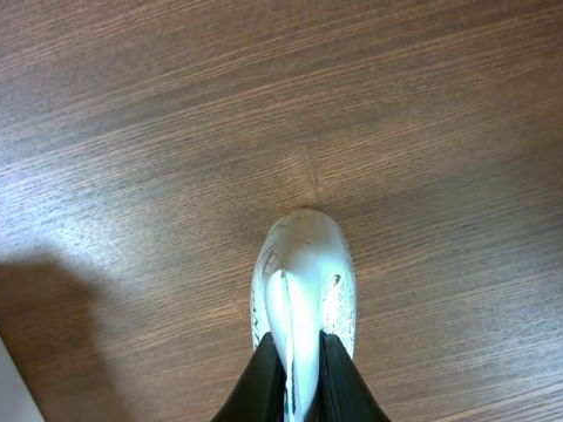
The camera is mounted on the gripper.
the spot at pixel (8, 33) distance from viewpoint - 10.3 in.
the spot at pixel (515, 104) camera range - 9.5 in.
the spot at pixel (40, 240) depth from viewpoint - 10.9 in.
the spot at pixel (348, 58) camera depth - 9.7 in.
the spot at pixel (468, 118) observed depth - 9.7 in.
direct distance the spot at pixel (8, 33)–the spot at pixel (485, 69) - 12.4 in.
